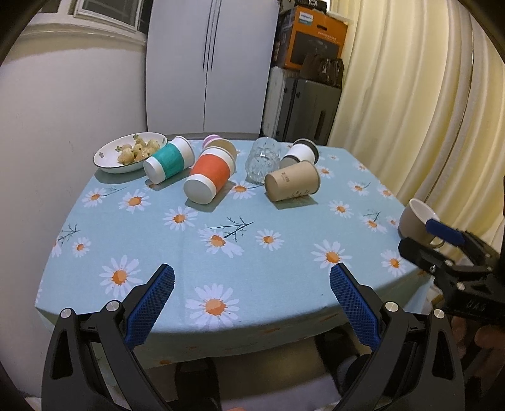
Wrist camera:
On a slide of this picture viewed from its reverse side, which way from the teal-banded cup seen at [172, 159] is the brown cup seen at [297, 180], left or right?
left

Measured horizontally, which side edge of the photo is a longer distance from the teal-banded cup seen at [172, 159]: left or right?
right

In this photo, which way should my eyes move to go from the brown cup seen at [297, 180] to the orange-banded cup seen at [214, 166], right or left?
left

